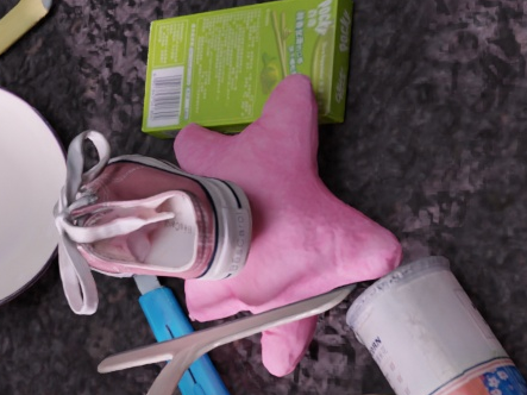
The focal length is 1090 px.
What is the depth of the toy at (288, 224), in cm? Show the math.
Opposite edges: (181, 129), (305, 352)
Actual span ≈ 17.1 cm
Span in the image = √((305 - 181)² + (352 - 129)²) = 255 px
Depth = focal length × actual span / span in the image = 1090 × 17.1 / 255 = 73.1 cm
